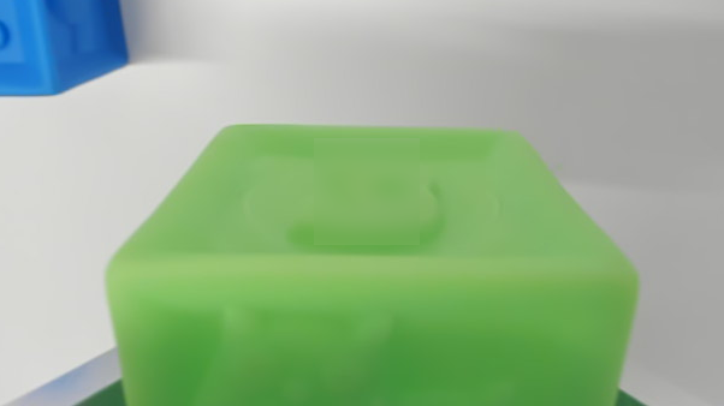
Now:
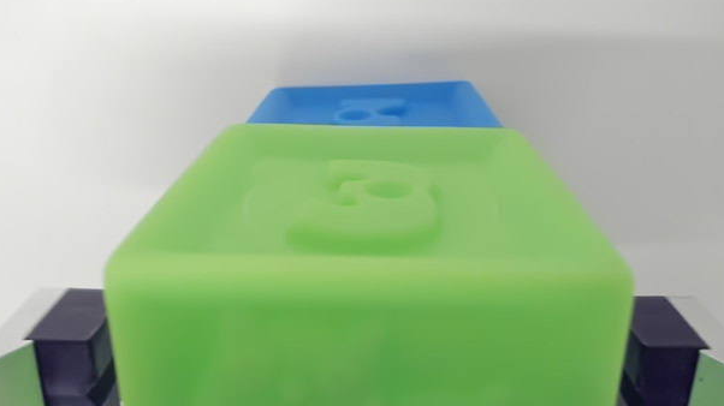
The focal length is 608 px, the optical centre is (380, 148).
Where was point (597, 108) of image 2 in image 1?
out of view
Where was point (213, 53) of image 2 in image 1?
out of view
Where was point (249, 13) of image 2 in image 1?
out of view
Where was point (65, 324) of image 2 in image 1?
out of view
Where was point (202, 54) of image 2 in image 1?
out of view
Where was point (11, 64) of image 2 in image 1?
out of view
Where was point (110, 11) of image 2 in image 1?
out of view
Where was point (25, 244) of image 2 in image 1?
out of view
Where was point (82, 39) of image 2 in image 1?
out of view
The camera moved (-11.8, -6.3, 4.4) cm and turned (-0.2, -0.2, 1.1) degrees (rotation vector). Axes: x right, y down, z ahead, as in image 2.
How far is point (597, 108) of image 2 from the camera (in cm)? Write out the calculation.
In image 1: out of view, so can't triangulate
Estimated depth ≈ 16.5 cm
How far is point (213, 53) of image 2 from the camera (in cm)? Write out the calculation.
In image 1: out of view, so can't triangulate
Estimated depth ≈ 16.2 cm
